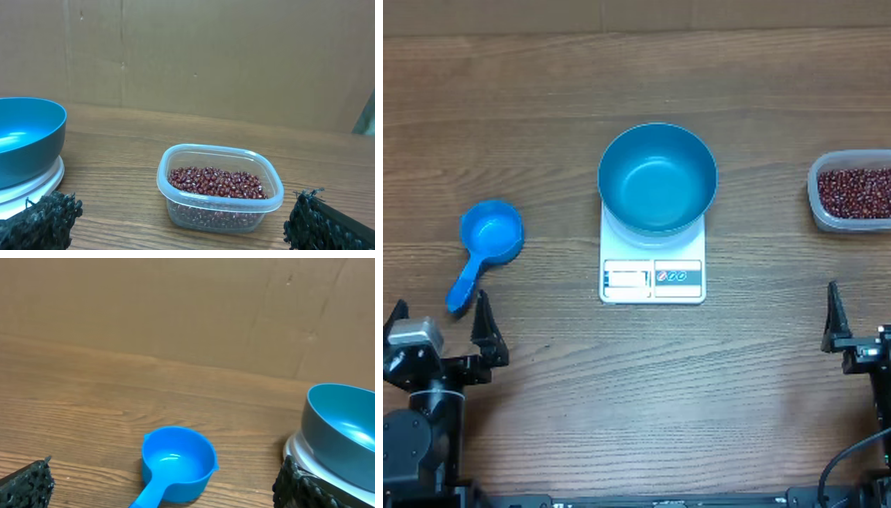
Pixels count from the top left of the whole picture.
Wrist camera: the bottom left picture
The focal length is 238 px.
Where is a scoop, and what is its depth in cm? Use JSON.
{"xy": [178, 463], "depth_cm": 31.0}
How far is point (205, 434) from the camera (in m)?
0.38
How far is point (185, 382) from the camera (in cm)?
51.6
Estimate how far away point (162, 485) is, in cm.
22.9
